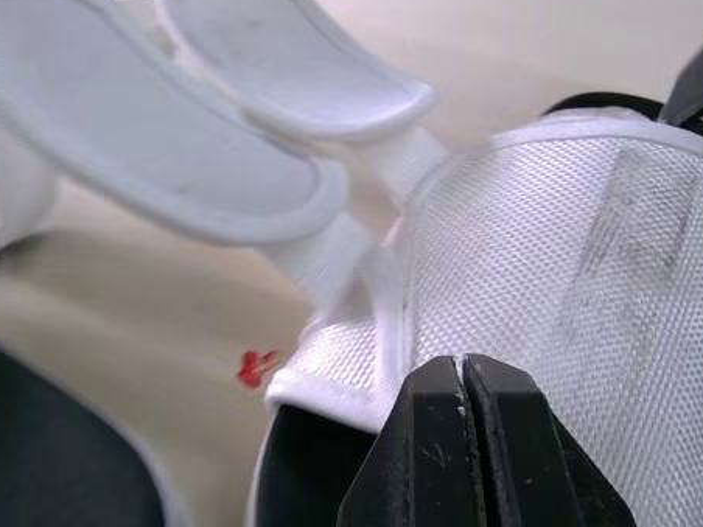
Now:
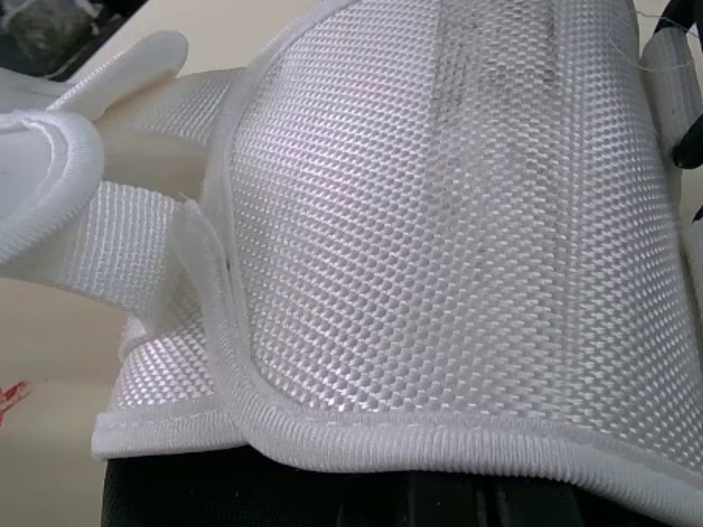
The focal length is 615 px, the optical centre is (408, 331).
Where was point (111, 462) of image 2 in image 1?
on the gripper
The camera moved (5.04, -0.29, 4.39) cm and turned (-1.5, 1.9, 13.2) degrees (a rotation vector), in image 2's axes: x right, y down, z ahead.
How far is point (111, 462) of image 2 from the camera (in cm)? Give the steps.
Match in image 1: it moves with the camera, so can't triangulate
Depth ~ 10.6 cm
